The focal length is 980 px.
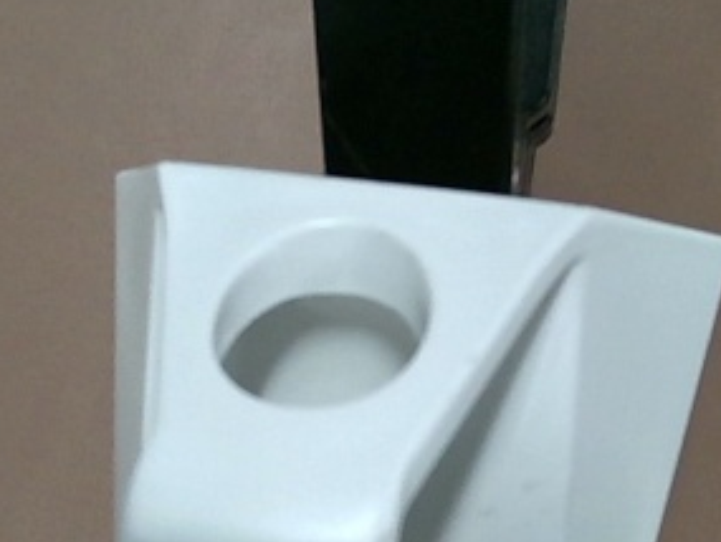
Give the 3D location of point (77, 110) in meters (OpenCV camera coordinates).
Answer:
(-0.150, -0.085, 0.542)

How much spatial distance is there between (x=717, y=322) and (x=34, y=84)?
0.395 m

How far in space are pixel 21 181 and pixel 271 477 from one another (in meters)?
0.483

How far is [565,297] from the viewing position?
0.106 m

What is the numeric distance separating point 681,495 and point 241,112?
0.320 m

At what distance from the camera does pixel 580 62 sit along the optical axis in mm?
561

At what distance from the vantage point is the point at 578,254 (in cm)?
10.5

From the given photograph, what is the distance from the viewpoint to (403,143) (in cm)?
18.1

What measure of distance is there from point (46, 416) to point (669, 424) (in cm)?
44.5

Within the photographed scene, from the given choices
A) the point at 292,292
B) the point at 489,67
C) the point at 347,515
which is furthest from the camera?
the point at 489,67

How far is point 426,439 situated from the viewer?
0.299ft

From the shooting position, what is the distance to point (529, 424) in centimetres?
10.7

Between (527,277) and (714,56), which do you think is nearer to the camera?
(527,277)

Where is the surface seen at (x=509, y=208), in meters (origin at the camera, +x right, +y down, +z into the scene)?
(0.016, -0.007, 0.106)

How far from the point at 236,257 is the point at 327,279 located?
1.1 centimetres

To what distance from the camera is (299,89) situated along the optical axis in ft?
1.805

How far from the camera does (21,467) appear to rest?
1.676 feet

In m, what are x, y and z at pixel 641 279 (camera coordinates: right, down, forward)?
(0.033, 0.001, 0.113)

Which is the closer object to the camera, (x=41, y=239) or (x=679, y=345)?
(x=679, y=345)

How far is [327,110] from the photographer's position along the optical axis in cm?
18.1

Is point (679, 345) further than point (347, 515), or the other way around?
point (679, 345)

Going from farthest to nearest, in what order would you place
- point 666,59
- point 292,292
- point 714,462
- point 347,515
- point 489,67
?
point 666,59 > point 714,462 > point 489,67 > point 292,292 > point 347,515

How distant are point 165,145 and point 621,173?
252 millimetres
